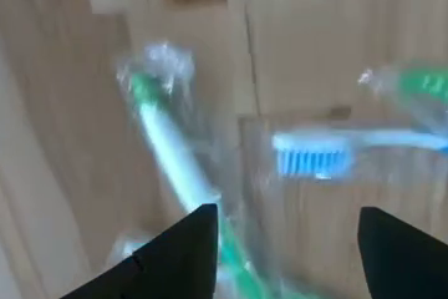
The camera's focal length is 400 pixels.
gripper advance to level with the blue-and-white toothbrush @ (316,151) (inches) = 2.1
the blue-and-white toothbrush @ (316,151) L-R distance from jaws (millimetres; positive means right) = 14
